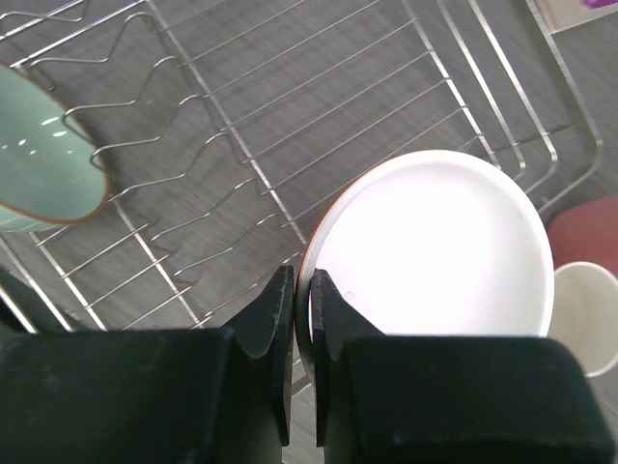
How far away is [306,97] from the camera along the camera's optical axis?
0.34 m

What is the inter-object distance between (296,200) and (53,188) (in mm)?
181

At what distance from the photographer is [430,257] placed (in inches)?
6.57

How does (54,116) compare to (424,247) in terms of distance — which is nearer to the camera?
(424,247)

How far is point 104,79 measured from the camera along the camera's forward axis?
31.2 cm

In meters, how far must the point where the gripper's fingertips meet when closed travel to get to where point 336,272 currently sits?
0.01

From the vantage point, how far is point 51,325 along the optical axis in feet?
0.97

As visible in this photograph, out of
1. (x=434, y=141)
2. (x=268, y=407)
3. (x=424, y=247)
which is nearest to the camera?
(x=268, y=407)

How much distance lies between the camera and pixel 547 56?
39.8 cm

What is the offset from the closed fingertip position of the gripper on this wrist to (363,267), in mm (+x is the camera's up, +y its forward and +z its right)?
(3, 9, 25)

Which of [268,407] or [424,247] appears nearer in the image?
[268,407]

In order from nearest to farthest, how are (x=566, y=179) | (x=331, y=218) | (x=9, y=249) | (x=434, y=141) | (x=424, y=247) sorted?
(x=331, y=218)
(x=424, y=247)
(x=9, y=249)
(x=434, y=141)
(x=566, y=179)

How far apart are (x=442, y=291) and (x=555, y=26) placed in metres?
0.39

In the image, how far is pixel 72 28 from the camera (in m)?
0.31

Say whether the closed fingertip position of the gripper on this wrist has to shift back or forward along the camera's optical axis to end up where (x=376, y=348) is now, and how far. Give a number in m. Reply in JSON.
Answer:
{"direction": "back", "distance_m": 0.111}

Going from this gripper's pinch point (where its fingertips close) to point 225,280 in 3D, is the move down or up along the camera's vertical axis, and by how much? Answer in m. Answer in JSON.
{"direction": "down", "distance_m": 0.024}

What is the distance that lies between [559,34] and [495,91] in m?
0.11

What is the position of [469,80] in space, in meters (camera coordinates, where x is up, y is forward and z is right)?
(0.152, 0.378, 0.161)

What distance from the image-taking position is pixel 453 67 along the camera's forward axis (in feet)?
1.23

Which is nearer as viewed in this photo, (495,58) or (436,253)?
(436,253)

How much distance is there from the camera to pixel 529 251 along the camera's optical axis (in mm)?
163

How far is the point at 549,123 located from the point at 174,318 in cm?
41.7

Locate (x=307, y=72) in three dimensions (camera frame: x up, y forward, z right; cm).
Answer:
(14.6, 34.6, -0.3)

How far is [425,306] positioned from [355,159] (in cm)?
20.5

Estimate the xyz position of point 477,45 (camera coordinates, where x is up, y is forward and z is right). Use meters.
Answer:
(0.189, 0.382, 0.171)

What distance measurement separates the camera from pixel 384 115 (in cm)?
35.8

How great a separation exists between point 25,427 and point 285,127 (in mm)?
329
